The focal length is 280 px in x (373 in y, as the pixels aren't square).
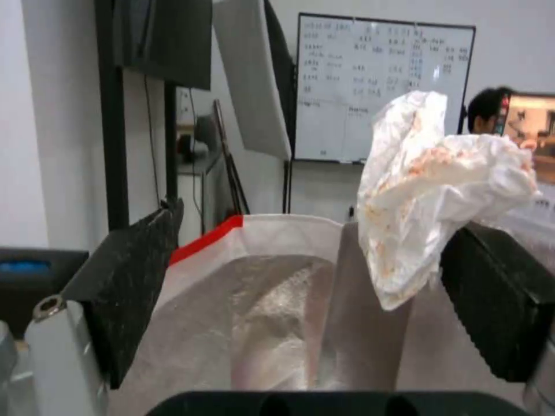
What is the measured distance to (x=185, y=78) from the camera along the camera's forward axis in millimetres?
1064

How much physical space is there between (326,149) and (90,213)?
2263mm

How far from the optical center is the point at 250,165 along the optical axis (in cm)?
282.4

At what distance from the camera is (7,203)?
2.010ft

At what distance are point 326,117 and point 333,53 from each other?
17.22 inches

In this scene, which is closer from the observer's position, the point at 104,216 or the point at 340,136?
the point at 104,216

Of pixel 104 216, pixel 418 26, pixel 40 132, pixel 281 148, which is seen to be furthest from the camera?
pixel 418 26

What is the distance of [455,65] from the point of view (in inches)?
104.51

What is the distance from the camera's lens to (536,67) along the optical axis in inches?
105.68

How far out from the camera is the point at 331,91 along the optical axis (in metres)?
2.64

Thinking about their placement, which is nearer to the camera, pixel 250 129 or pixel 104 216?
pixel 104 216

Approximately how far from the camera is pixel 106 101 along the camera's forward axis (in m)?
0.70

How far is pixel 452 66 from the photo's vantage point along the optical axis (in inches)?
104.57

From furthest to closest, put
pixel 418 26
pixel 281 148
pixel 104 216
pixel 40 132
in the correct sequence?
pixel 418 26 > pixel 281 148 > pixel 104 216 > pixel 40 132

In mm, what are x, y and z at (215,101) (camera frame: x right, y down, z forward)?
(-593, -734, 2605)

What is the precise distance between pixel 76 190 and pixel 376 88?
2551mm

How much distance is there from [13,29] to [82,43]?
17.0cm

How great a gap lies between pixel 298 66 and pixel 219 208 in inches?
48.62

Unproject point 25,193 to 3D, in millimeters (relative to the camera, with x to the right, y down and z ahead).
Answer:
(-564, -21, 614)

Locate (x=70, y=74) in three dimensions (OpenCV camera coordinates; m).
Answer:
(-0.515, -0.245, 0.683)

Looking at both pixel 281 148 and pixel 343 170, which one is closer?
pixel 281 148

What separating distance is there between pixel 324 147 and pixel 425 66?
1.11 metres

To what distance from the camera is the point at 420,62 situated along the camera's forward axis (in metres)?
2.63
